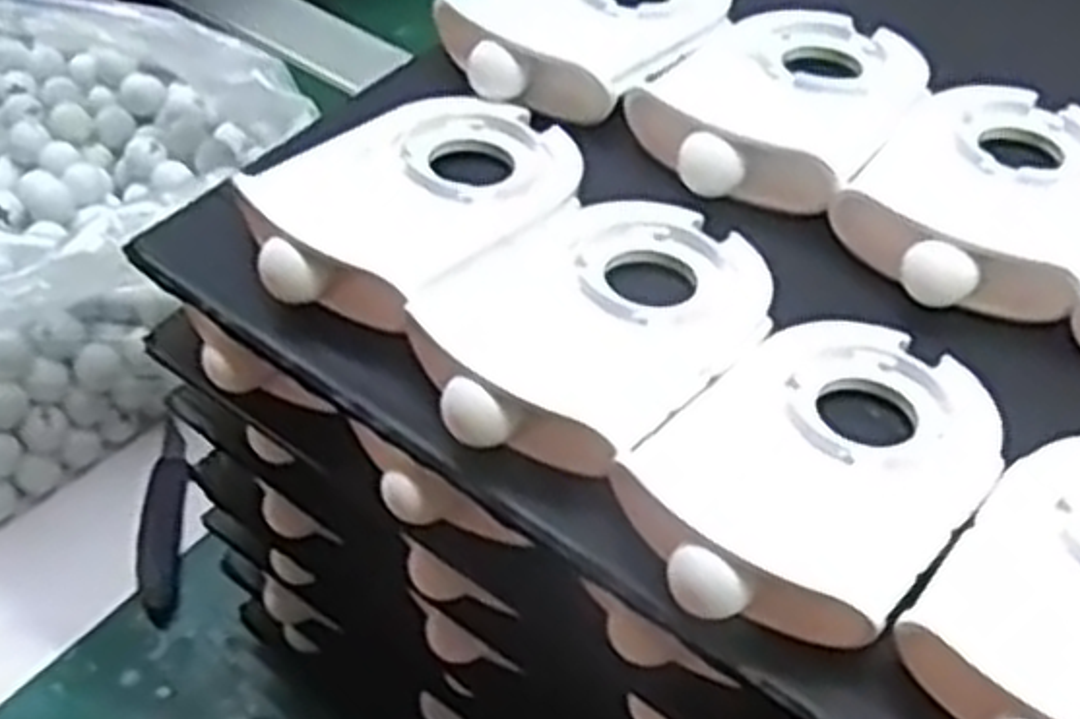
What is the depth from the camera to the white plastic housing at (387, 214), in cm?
30.9
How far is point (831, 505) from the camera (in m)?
0.254
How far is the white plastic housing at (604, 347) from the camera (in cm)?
28.4
